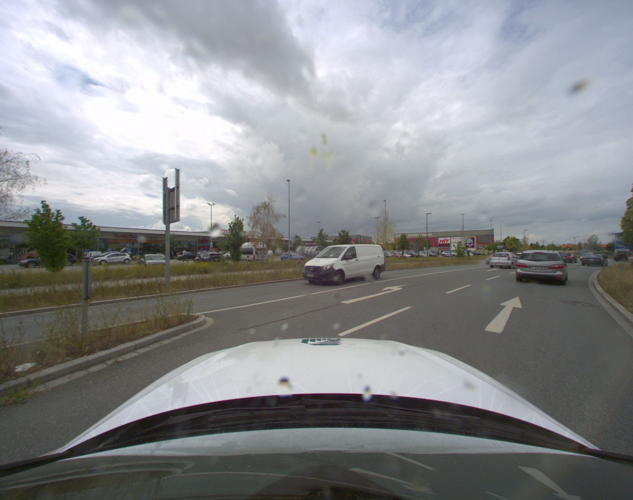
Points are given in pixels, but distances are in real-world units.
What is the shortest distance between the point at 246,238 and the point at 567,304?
1903cm

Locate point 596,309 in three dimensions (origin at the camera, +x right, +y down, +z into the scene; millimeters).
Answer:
(7236, 1503, 6248)

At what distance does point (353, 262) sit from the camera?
11735 millimetres

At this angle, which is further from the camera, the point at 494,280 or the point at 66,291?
the point at 494,280

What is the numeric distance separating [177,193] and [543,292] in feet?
46.4

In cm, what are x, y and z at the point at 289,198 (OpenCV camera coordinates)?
(-342, -641, 3044)

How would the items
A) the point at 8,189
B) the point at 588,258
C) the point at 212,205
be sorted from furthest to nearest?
the point at 212,205 → the point at 588,258 → the point at 8,189

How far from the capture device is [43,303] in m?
6.98

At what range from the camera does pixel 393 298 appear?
747 centimetres

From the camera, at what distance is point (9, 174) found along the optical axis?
1153cm

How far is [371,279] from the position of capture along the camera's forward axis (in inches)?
514

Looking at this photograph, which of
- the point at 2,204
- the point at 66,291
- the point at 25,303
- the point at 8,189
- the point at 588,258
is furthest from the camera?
the point at 588,258

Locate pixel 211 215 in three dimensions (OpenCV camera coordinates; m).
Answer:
(-19.77, -6.40, 45.53)

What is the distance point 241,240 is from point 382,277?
16208 mm

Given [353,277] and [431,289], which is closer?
[431,289]

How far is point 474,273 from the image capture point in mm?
15604

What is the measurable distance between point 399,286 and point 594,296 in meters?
6.04

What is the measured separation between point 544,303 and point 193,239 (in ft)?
232

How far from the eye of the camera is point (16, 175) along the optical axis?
11356mm

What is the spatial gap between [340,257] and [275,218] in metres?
10.6

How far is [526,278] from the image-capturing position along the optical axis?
453 inches

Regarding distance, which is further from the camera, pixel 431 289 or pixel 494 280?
pixel 494 280

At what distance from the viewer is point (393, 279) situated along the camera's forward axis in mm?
12773
